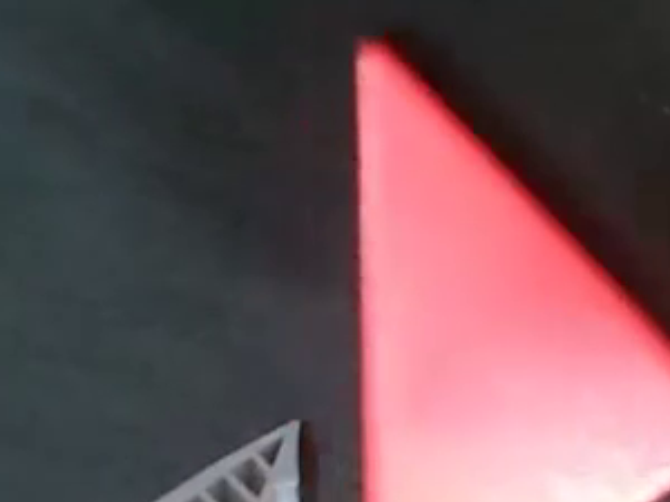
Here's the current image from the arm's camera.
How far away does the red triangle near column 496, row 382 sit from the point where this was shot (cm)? 14.1 cm.
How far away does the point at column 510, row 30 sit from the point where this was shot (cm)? 13.8 cm.
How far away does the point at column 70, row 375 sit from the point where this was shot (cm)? 15.9 cm.
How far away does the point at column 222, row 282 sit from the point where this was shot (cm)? 15.0 cm.
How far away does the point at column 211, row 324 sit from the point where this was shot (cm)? 15.2 cm.
